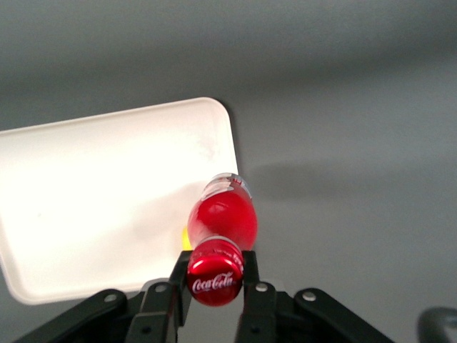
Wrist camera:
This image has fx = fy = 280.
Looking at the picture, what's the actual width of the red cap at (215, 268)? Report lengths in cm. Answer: 2.5 cm
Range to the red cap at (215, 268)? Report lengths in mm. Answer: 123 mm
